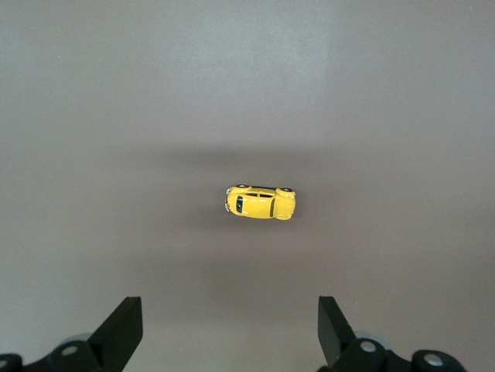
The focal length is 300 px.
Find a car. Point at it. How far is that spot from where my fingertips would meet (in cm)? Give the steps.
Where the fingertips would meet: pixel (231, 302), depth ≈ 16.4 cm
Car: pixel (260, 202), depth ≈ 44.5 cm
Forward = object depth − fingertip depth = 44.5 − 16.4 = 28.1 cm
Right of the fingertips ≈ 2.6 cm
Down from the fingertips ≈ -4.3 cm
Straight-line distance = √(forward² + right² + down²) = √(28.1² + 2.6² + (-4.3)²) = 28.5 cm
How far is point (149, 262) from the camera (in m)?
0.513
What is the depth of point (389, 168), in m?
0.465
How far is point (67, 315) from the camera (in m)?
0.544
